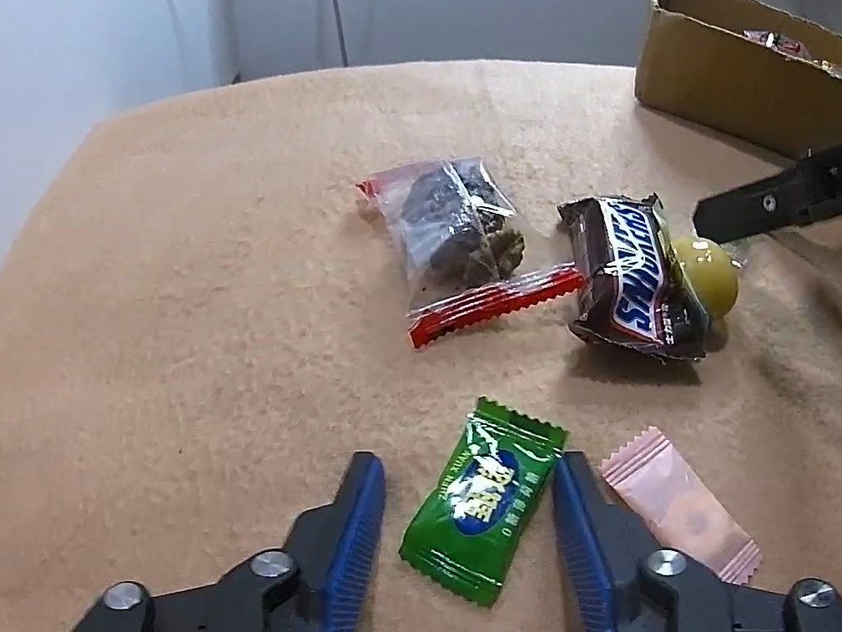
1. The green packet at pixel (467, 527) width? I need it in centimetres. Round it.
about 2 cm
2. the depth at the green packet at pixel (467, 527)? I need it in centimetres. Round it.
about 11 cm
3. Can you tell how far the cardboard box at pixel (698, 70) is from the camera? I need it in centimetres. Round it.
about 23 cm
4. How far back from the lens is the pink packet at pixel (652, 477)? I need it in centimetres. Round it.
about 12 cm
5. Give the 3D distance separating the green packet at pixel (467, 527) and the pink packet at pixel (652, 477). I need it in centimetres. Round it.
about 5 cm
